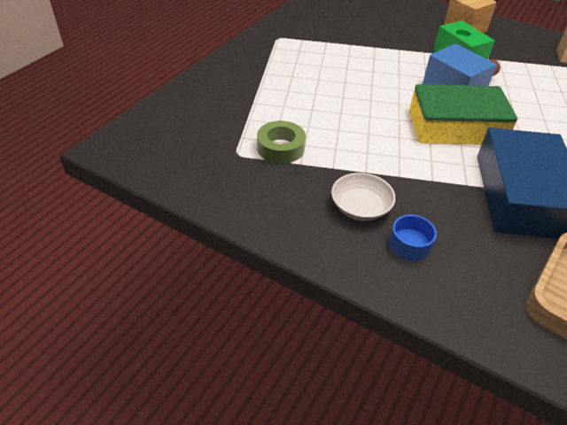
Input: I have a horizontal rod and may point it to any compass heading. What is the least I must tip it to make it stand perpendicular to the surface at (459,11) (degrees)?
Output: 0
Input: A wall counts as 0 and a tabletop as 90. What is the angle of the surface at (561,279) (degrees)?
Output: 90
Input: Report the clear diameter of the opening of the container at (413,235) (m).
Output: 0.037
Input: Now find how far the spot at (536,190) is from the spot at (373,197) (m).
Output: 0.154
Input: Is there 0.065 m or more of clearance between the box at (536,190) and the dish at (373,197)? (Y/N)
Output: Y.
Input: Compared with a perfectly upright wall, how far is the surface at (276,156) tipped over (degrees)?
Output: 0
